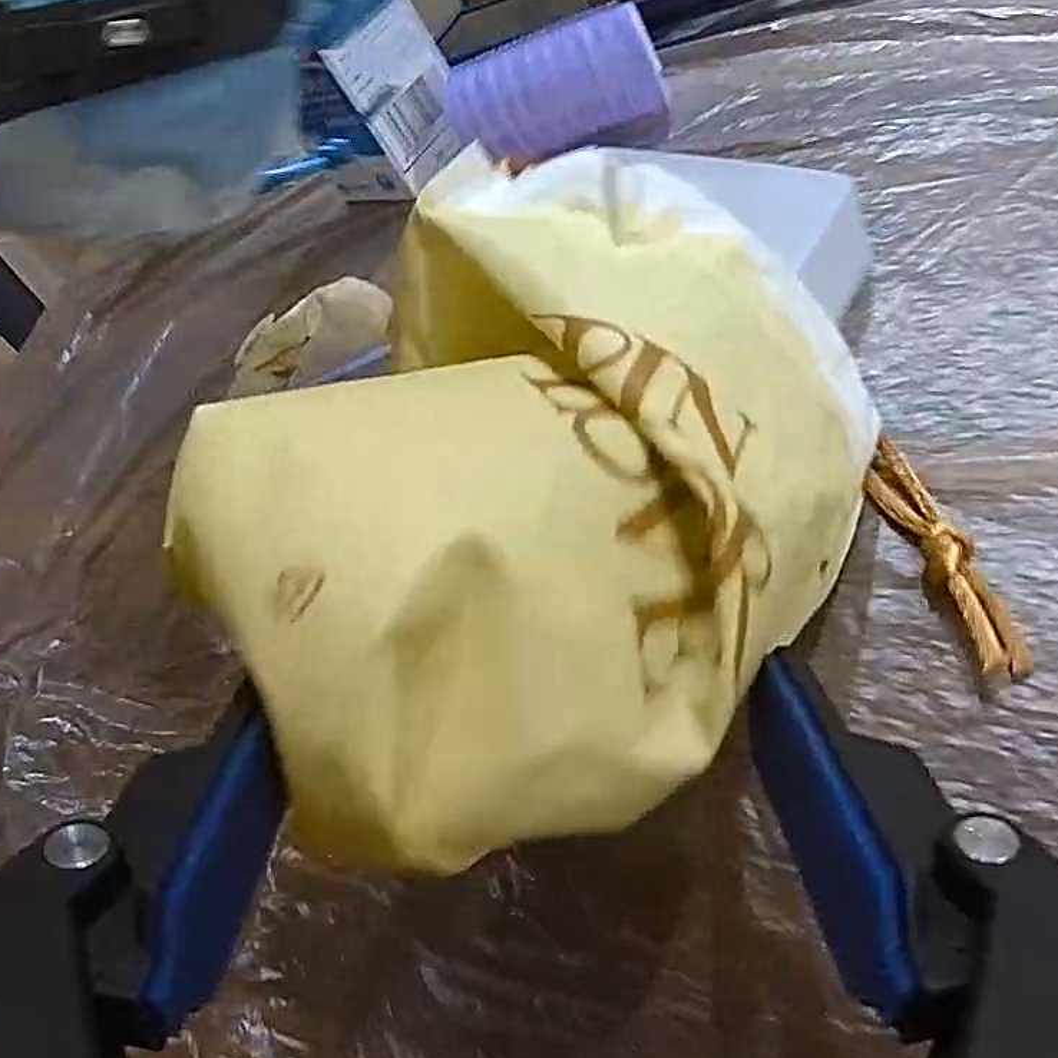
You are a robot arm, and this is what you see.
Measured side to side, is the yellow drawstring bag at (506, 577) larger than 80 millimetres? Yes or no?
no

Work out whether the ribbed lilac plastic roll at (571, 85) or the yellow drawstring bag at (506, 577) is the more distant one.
Farther: the ribbed lilac plastic roll

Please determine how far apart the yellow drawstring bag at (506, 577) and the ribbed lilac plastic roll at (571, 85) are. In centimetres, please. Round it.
About 21 centimetres.

